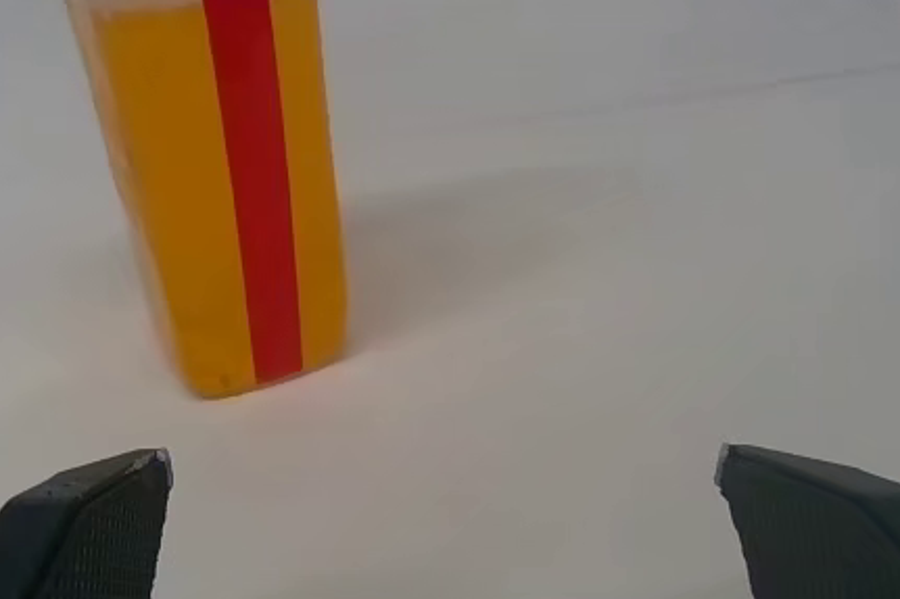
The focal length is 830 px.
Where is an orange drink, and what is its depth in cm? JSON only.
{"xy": [209, 190], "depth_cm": 17.1}
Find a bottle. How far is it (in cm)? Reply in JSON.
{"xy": [222, 149], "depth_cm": 16.7}
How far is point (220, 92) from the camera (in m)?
0.16
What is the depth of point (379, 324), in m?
0.23
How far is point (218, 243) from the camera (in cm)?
17.8
